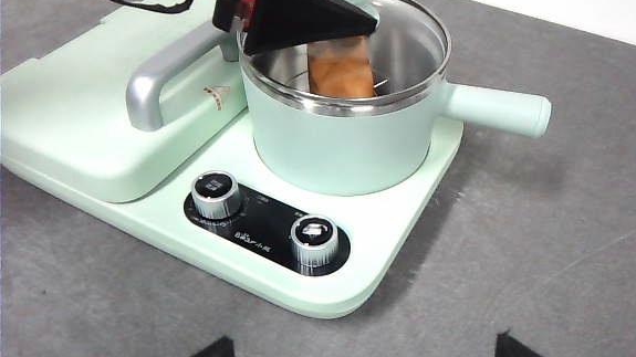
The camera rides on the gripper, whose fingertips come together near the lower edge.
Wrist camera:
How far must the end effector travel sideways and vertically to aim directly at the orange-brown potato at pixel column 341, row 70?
left 1.6 cm, up 5.1 cm
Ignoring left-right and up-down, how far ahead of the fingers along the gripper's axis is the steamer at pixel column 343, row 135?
24.3 cm
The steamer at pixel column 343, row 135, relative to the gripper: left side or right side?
left
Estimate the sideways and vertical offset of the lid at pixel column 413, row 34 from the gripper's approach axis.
right 4.1 cm, up 7.5 cm
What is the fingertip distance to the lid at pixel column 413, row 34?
34.3 cm
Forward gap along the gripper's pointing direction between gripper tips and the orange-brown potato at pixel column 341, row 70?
28.0 cm
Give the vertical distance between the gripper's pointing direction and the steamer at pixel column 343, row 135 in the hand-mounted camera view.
up 1.0 cm
